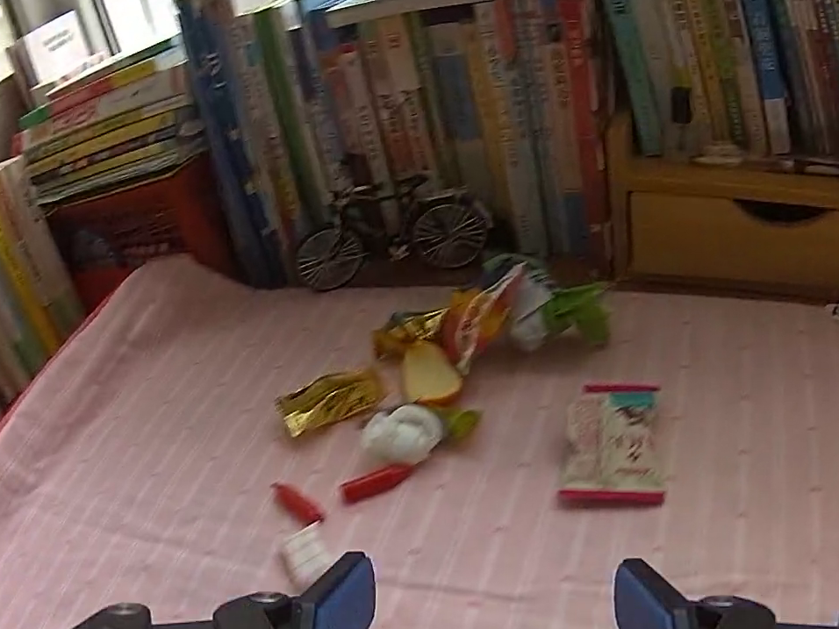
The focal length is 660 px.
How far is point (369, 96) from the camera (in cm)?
49.0
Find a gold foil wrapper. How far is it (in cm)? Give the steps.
Location: (344, 395)
Edges: (280, 416), (380, 381)
Size in the image = √((380 - 280)² + (416 - 381)²) = 106 px
Real size ≈ 7.4 cm
Distance = focal length × real size / size in the image = 660 × 7.4 / 106 = 46.1 cm
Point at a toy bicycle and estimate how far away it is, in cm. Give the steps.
Location: (442, 225)
Edges: (300, 244), (488, 211)
Size in the image = √((488 - 300)² + (244 - 211)²) = 191 px
Real size ≈ 16.5 cm
Distance = focal length × real size / size in the image = 660 × 16.5 / 191 = 57.0 cm
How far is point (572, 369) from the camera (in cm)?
45.3
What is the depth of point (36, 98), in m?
0.612
